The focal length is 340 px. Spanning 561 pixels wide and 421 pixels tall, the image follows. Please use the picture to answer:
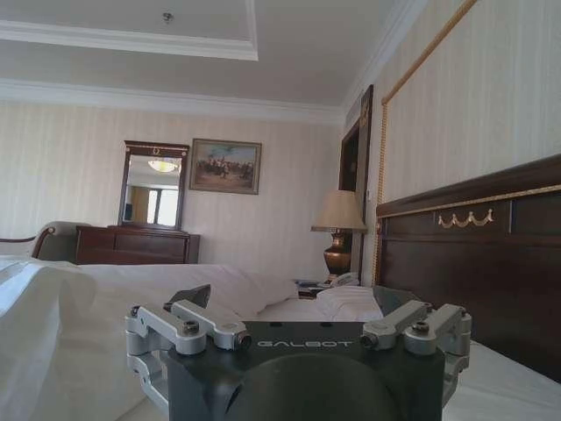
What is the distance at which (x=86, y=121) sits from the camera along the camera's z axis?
4.02 m

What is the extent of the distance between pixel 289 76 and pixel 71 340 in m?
3.24

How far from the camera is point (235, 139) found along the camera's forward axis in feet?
13.22

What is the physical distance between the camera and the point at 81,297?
623 mm

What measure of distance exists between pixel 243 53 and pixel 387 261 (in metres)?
2.22

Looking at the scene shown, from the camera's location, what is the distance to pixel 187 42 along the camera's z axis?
3048mm

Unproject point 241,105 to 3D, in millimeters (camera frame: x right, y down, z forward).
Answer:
(-412, -1273, 4054)

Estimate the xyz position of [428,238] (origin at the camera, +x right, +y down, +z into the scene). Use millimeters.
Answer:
(677, 110, 1529)

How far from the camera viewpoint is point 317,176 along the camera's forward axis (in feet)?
13.17

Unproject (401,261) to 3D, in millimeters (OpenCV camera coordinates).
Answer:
(666, 259, 1835)

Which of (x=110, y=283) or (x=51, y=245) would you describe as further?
(x=51, y=245)

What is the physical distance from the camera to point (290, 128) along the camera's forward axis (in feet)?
13.28

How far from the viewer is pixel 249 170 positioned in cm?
400.3

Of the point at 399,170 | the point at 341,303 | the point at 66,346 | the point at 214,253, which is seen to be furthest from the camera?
the point at 214,253

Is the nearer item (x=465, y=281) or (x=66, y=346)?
(x=66, y=346)

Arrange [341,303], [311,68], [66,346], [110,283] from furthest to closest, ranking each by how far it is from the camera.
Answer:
[311,68], [341,303], [110,283], [66,346]

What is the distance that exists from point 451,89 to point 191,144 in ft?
10.09

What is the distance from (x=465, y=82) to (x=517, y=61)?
11.81 inches

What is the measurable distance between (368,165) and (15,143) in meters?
4.01

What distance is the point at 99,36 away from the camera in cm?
303.0

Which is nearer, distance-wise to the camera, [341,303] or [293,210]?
[341,303]

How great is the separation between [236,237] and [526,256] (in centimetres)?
323.7

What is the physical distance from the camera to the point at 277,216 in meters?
3.98
